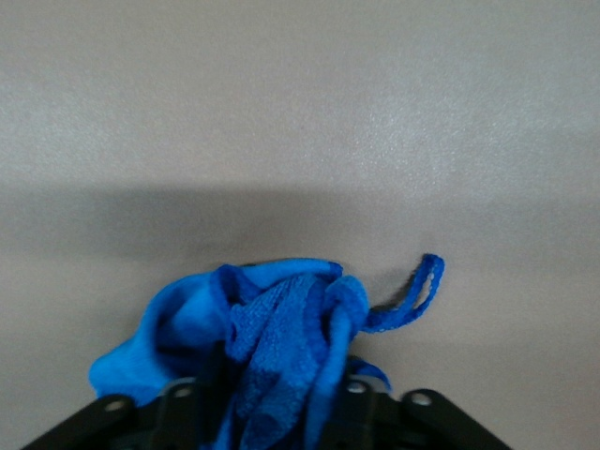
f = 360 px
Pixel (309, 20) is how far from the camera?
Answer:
About 0.143 m.
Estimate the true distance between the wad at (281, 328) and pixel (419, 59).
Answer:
Close to 0.117 m.
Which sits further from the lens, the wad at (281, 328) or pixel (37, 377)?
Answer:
I'd go with pixel (37, 377).
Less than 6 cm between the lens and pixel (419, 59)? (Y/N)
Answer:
N.
